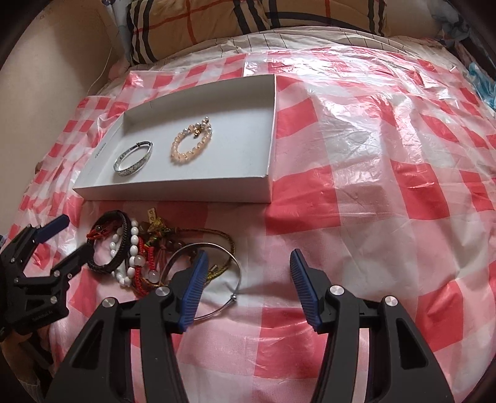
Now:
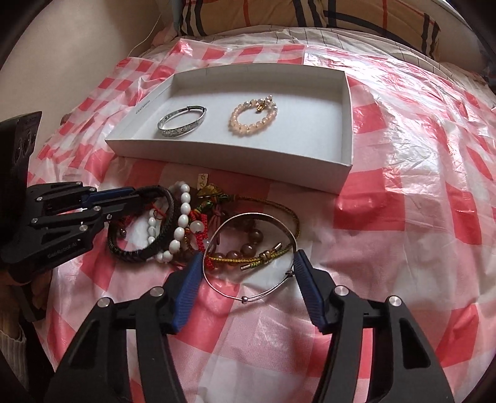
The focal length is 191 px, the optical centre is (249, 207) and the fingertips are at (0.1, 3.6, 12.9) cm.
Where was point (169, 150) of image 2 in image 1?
[123, 191]
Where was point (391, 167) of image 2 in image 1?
[321, 165]
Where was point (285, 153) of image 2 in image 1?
[214, 178]
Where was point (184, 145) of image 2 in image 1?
[134, 185]
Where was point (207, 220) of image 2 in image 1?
[153, 255]
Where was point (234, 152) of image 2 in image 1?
[174, 185]
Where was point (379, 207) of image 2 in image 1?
[310, 208]
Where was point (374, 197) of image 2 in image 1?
[304, 198]
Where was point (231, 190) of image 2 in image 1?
[174, 221]
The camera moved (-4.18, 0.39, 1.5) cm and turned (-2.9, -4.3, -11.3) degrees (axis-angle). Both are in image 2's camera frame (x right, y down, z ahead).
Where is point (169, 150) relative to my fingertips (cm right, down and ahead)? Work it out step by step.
In image 1: (123, 191)
Lens distortion: too large to triangulate
Depth by eye ≈ 16.9 cm
Right of the camera ≈ -7.8 cm
Down from the camera ≈ -5.6 cm
Offset = (right, down, depth) - fingertips = (-7.8, -5.6, 16.9) - (0.1, 3.6, 12.9) = (-7.9, -9.2, 4.0) cm
Is that point where the fingertips would close? no
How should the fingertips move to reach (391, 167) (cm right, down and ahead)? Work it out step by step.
In image 1: (321, 165)
Lens distortion: too large to triangulate
Depth by eye ≈ 12.6 cm
Right of the camera ≈ 12.1 cm
Down from the camera ≈ -3.4 cm
Offset = (right, down, depth) - fingertips = (12.1, -3.4, 12.6) - (0.1, 3.6, 12.9) = (12.0, -7.0, -0.3) cm
Is that point where the fingertips would close? no
